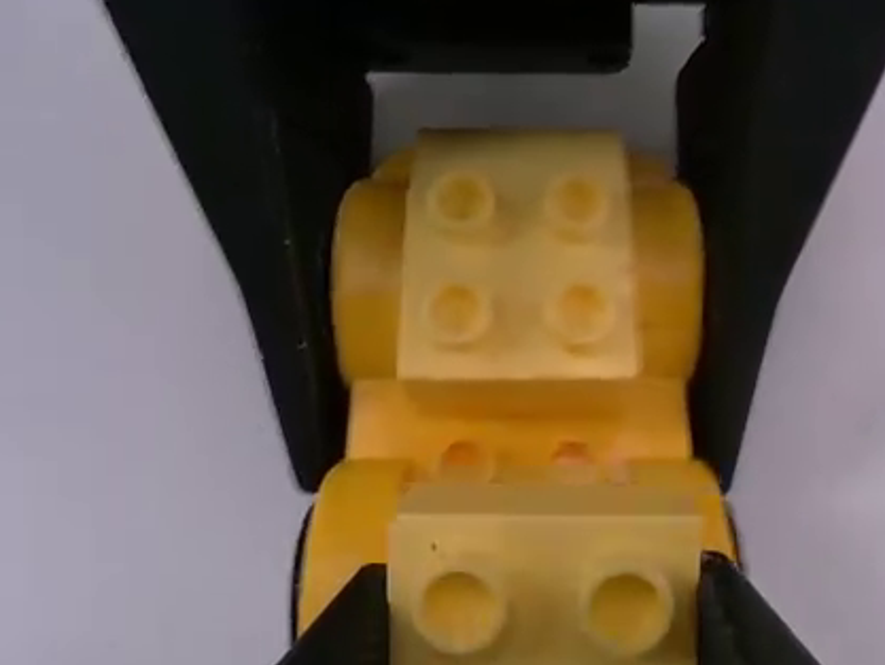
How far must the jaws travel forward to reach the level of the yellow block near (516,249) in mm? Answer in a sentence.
Along the gripper's pointing direction, the yellow block near (516,249) lies ahead of the fingertips by 34 mm.
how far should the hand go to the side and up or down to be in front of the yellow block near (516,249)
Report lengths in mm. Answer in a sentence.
For a straight-on approach to the yellow block near (516,249), shift the end effector 3 mm to the left and 30 mm up.
